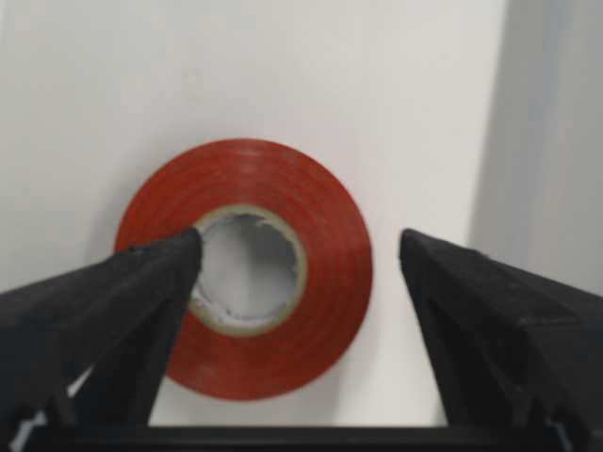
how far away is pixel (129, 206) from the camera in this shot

171 millimeters

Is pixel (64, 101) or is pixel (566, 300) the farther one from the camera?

pixel (64, 101)

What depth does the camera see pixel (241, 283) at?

190 millimeters

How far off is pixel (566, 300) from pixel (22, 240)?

165 millimeters

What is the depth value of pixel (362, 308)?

168 millimeters

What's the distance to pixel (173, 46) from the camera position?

195 millimeters

